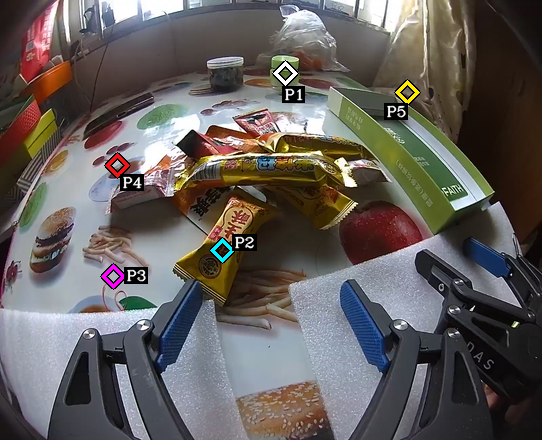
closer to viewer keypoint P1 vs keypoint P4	keypoint P4
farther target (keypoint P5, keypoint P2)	keypoint P5
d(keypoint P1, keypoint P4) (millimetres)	307
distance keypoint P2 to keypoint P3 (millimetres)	93
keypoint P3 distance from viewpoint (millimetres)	123
